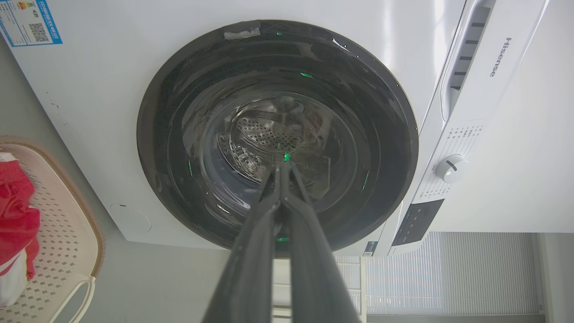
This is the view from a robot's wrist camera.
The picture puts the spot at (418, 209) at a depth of 51.9cm.
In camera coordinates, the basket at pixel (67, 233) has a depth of 38.5cm.
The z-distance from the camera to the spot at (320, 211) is 49.2cm.
